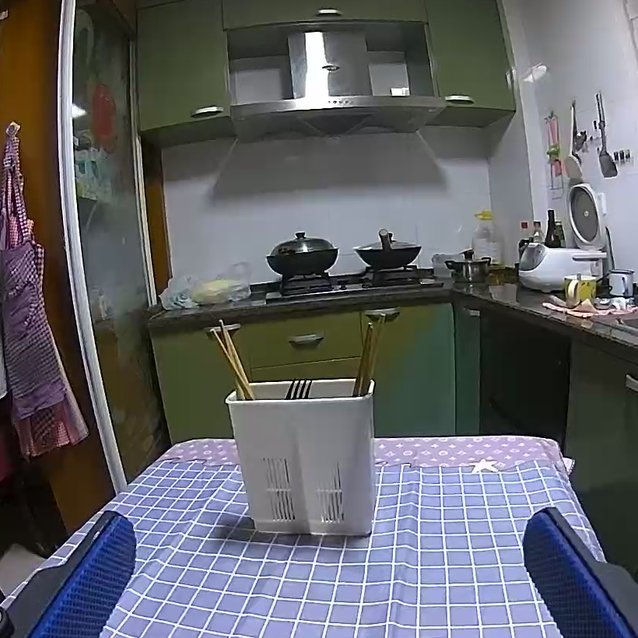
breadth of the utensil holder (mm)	139
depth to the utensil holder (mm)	474
